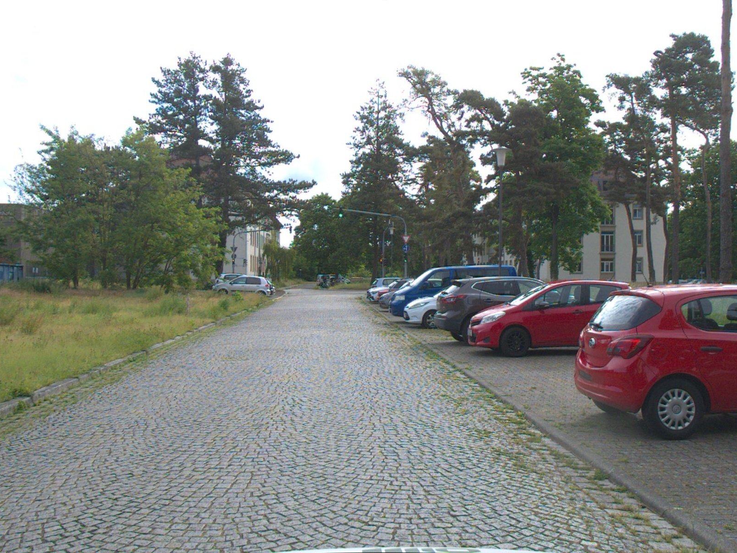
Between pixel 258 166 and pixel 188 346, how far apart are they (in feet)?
181

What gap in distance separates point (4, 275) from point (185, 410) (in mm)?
39343

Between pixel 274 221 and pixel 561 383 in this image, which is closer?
pixel 561 383

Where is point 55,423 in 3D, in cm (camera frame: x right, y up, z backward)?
(-342, -153, -821)

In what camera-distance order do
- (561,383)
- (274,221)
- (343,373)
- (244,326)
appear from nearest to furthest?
1. (561,383)
2. (343,373)
3. (244,326)
4. (274,221)

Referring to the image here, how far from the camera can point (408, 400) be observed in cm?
939

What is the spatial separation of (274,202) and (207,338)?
53.7 metres

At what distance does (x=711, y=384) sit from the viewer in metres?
7.37

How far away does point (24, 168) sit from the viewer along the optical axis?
4651cm

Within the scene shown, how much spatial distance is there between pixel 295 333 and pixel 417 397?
11138 mm

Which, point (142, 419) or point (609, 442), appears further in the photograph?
point (142, 419)

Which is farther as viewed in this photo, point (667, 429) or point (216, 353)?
point (216, 353)

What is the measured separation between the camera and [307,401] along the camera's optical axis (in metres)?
9.01

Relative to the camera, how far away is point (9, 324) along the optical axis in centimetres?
2166

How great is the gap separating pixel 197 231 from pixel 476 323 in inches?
1321

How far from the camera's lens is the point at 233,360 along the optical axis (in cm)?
1409

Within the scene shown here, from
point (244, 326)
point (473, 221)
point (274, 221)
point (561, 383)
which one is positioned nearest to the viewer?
point (561, 383)

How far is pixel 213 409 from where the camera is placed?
341 inches

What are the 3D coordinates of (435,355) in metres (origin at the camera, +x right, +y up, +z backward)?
(1.40, -1.59, -15.64)

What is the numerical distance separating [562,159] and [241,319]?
127 feet

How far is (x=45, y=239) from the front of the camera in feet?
147

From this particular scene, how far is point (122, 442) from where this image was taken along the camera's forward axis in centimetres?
700

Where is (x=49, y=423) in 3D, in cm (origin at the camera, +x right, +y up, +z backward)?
(-349, -154, -823)
